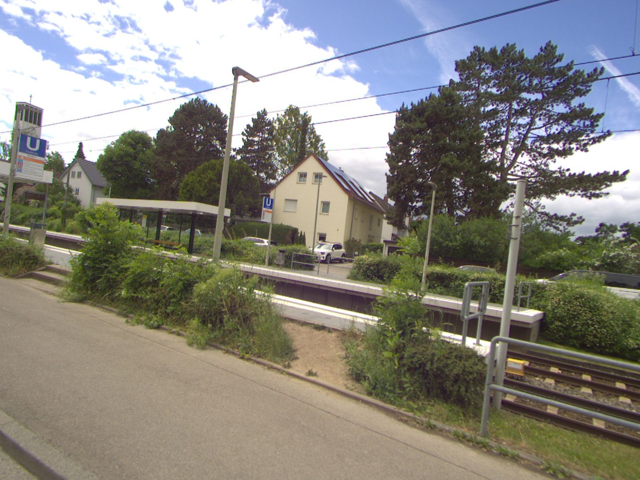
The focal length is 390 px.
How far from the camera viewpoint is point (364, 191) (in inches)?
1912

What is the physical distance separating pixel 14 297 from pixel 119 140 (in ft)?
158

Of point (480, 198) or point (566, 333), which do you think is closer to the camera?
point (566, 333)

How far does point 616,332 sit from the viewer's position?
12.0 m

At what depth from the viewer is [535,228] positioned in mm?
25333

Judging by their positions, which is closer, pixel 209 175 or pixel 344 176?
pixel 209 175

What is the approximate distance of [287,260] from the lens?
20620 mm

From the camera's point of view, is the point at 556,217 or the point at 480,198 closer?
the point at 480,198

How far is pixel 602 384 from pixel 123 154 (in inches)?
1986

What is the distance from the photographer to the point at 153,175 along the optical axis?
4657cm

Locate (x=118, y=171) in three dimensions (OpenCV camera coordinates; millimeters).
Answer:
(-24812, -8092, 47610)

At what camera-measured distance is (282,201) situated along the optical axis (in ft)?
131

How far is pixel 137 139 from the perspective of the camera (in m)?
49.9

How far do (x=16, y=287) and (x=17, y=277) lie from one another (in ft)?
3.47

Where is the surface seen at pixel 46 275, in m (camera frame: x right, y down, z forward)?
(-6.32, 0.79, 8.80)

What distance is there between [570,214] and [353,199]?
23.2 m

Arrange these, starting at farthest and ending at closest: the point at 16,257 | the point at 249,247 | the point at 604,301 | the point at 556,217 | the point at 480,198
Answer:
the point at 556,217 → the point at 480,198 → the point at 249,247 → the point at 604,301 → the point at 16,257

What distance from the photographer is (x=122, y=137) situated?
51480 millimetres

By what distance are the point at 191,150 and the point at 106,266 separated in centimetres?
4793

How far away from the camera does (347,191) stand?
124 feet

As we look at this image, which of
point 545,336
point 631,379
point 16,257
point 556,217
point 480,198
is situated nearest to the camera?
point 16,257

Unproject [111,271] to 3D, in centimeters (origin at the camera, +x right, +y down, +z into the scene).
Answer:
(-382, 55, 703)

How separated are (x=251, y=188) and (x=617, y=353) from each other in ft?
109
